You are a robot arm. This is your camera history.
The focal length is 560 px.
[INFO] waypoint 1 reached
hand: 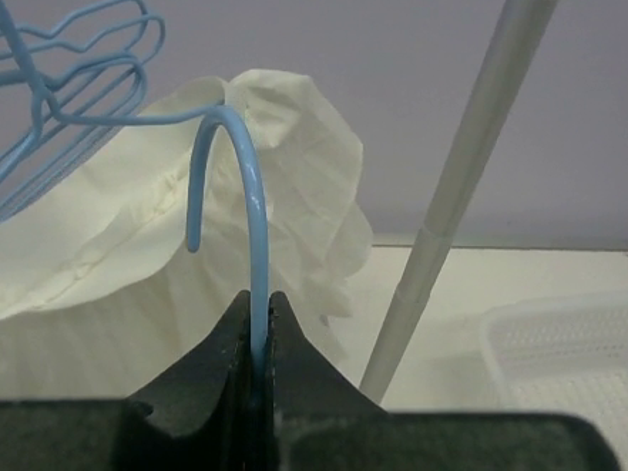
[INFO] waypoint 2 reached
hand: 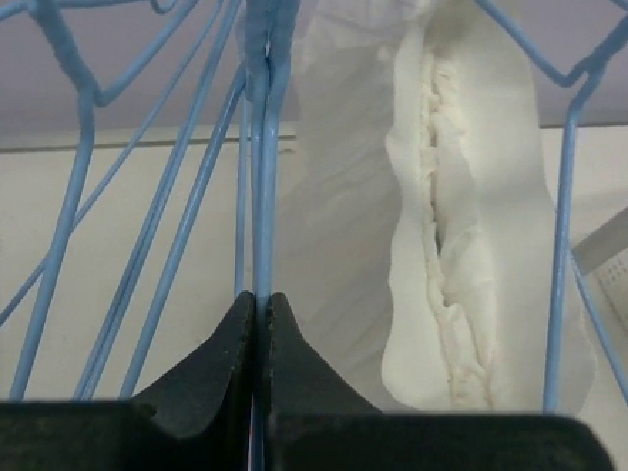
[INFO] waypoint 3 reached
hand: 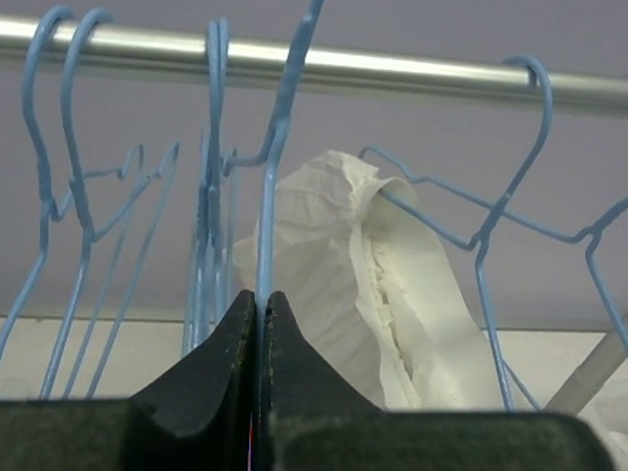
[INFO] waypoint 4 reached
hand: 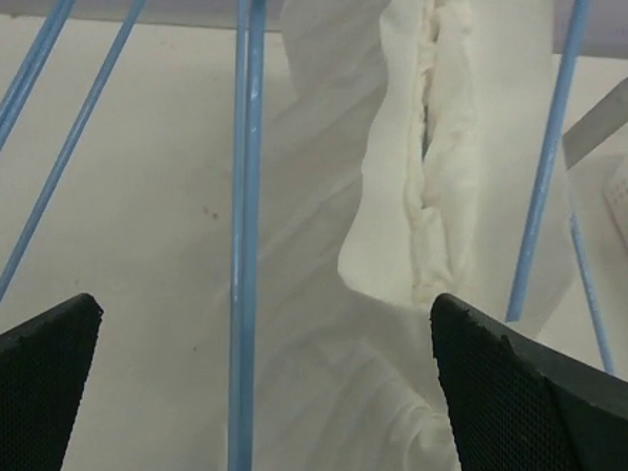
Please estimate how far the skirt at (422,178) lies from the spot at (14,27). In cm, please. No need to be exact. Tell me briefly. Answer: 55cm
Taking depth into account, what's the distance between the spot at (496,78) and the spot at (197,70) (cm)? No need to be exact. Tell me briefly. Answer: Just about 44cm.
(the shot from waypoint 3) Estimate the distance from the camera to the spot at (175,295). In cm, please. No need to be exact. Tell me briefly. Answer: Around 74cm.
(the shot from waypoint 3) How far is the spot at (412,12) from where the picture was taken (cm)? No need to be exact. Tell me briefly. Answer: That's 52cm.
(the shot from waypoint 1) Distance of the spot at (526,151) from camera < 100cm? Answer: yep
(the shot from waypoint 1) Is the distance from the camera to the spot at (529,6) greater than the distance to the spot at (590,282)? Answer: nope
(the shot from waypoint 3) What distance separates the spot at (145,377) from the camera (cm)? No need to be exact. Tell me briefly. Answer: It's roughly 67cm from the lens.
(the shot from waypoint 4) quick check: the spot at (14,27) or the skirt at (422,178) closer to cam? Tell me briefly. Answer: Closer: the skirt at (422,178)
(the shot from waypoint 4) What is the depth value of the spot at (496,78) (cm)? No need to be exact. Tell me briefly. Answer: Estimated at 25cm.
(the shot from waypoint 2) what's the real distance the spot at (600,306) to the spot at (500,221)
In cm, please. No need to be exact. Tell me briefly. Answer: About 43cm, straight-line.
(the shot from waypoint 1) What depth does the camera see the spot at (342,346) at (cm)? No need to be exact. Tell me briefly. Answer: Around 63cm.
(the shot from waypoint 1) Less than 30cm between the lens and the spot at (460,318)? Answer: nope
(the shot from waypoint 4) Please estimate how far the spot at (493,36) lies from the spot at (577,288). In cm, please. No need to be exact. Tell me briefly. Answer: My estimate is 44cm.
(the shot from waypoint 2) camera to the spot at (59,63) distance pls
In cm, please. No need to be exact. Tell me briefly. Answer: 53cm or so.
